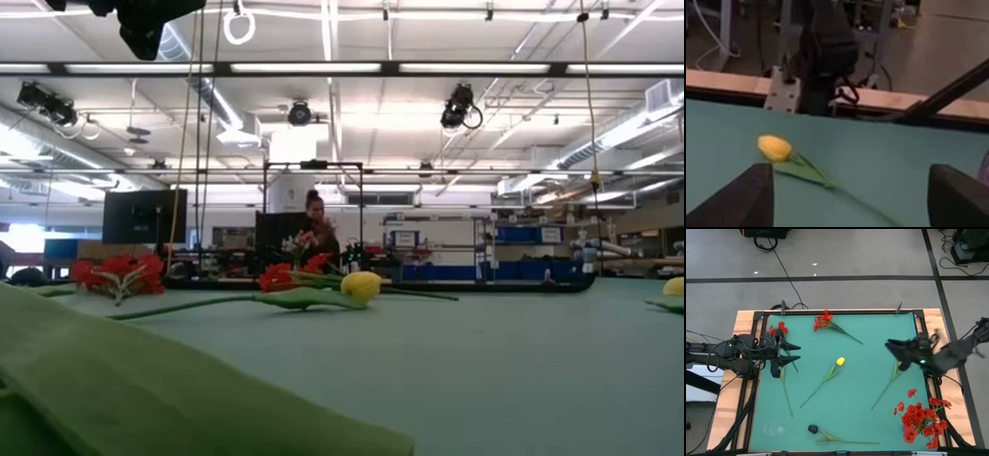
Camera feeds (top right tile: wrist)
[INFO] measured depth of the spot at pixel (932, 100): 30.4 inches.
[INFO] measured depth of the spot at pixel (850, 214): 22.9 inches.
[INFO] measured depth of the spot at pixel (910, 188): 25.4 inches.
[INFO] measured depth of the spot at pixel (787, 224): 21.7 inches.
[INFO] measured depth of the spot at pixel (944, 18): 190.8 inches.
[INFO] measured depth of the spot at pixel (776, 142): 26.0 inches.
